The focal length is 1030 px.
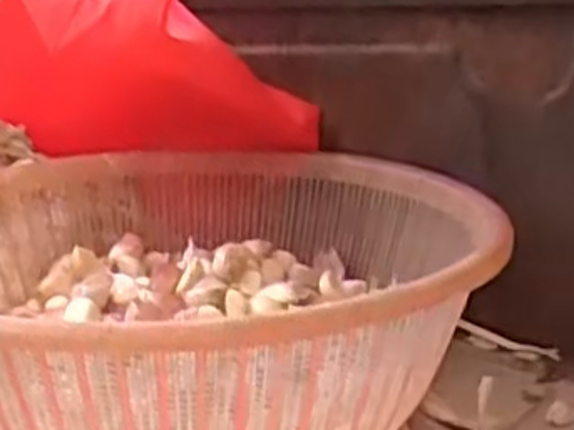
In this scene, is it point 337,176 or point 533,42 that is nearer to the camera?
point 533,42

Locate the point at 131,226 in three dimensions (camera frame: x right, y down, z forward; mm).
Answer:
(-118, 9, 775)

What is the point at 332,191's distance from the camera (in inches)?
29.24

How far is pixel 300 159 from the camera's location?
747mm

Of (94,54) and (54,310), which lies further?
(94,54)

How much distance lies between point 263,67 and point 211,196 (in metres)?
0.104

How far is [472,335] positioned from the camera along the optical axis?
0.697 meters

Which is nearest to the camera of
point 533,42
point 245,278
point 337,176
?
point 533,42

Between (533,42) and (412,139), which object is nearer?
(533,42)

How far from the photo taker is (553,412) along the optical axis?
0.600 meters

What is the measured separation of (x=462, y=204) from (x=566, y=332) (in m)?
0.120

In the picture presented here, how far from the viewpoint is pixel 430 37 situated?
26.64 inches

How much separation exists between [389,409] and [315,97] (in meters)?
0.311

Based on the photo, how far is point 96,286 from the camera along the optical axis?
0.637 meters

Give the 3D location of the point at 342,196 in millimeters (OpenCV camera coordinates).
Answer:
(39, -13, 738)

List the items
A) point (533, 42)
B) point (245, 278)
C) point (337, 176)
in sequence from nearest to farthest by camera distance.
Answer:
point (533, 42) → point (245, 278) → point (337, 176)

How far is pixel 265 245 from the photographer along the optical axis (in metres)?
0.734

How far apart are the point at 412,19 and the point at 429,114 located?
63mm

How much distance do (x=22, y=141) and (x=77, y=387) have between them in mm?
420

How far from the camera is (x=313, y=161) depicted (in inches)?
29.30

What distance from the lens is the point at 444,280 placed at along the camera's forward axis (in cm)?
45.9

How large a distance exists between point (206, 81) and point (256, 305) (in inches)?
6.76

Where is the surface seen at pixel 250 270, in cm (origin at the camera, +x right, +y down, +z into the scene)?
(-2.5, 3.7, 69.0)
